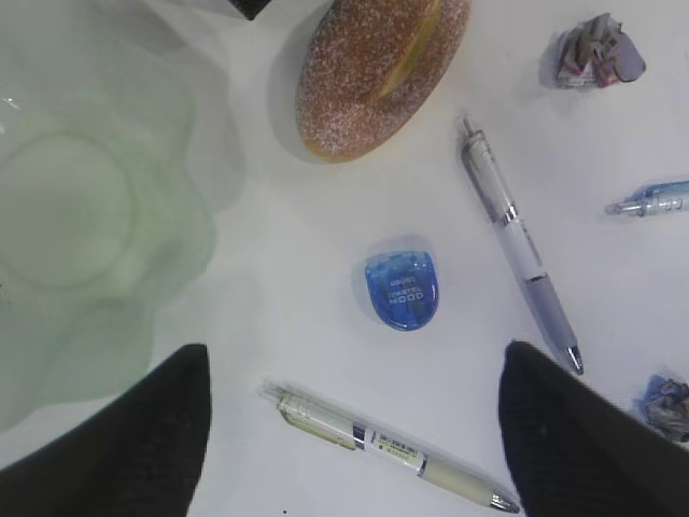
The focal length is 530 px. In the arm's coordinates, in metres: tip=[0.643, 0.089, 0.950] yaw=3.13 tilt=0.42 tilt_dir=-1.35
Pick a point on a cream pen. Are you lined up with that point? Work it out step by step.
Cream pen: at (389, 446)
Where the gripper would land: (382, 315)
Offset right in the image ≈ 0.003 m
Offset up in the image ≈ -0.070 m
Image right, in the arm's axes = (cos(yaw), sin(yaw)) = (cos(3.13), sin(3.13)) = (-1.000, 0.012)
Image up, in the arm's axes = (-sin(yaw), cos(yaw)) = (-0.012, -1.000)
Move = offset right × image right + offset up × image up = 0.003 × (-1.000, 0.012) + (-0.070) × (-0.012, -1.000) = (-0.002, 0.070) m
New position = tip + move = (0.643, 0.089) + (-0.002, 0.070) = (0.641, 0.159) m
Length of the move = √((-0.002)² + 0.070²) = 0.070 m
Lined up (within 0.02 m)? 0.070 ≥ 0.02, so no
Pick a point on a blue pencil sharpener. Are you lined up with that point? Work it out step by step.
Blue pencil sharpener: at (402, 290)
Where the gripper would land: (382, 315)
Offset right in the image ≈ 0.010 m
Offset up in the image ≈ 0.013 m
Image right, in the arm's axes = (cos(yaw), sin(yaw)) = (cos(3.13), sin(3.13)) = (-1.000, 0.012)
Image up, in the arm's axes = (-sin(yaw), cos(yaw)) = (-0.012, -1.000)
Move = offset right × image right + offset up × image up = 0.010 × (-1.000, 0.012) + 0.013 × (-0.012, -1.000) = (-0.010, -0.013) m
New position = tip + move = (0.643, 0.089) + (-0.010, -0.013) = (0.633, 0.076) m
Length of the move = √((-0.010)² + (-0.013)²) = 0.016 m
Lined up (within 0.02 m)? 0.016 < 0.02, so yes
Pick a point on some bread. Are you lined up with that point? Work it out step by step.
Bread: at (380, 75)
Where the gripper would land: (382, 315)
Offset right in the image ≈ 0.001 m
Offset up in the image ≈ 0.112 m
Image right, in the arm's axes = (cos(yaw), sin(yaw)) = (cos(3.13), sin(3.13)) = (-1.000, 0.012)
Image up, in the arm's axes = (-sin(yaw), cos(yaw)) = (-0.012, -1.000)
Move = offset right × image right + offset up × image up = 0.001 × (-1.000, 0.012) + 0.112 × (-0.012, -1.000) = (-0.002, -0.112) m
New position = tip + move = (0.643, 0.089) + (-0.002, -0.112) = (0.641, -0.023) m
Length of the move = √((-0.002)² + (-0.112)²) = 0.112 m
Lined up (within 0.02 m)? 0.112 ≥ 0.02, so no
